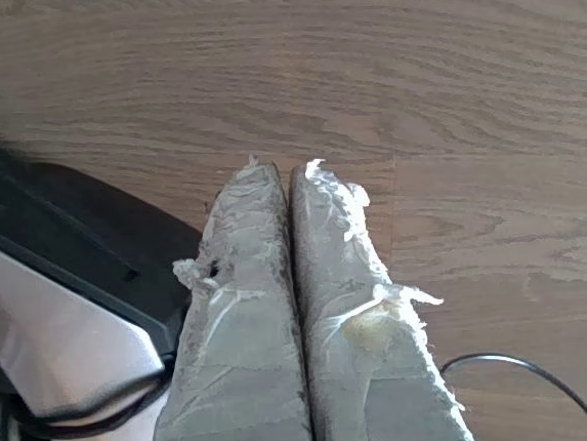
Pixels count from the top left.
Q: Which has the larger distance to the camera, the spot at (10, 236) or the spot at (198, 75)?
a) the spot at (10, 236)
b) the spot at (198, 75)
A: b
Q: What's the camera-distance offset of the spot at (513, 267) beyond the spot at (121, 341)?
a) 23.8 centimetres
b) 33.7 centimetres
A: a
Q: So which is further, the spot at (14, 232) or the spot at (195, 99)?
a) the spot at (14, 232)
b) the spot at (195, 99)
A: b
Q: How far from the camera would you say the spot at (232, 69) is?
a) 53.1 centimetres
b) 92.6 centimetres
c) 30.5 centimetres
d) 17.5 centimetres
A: a
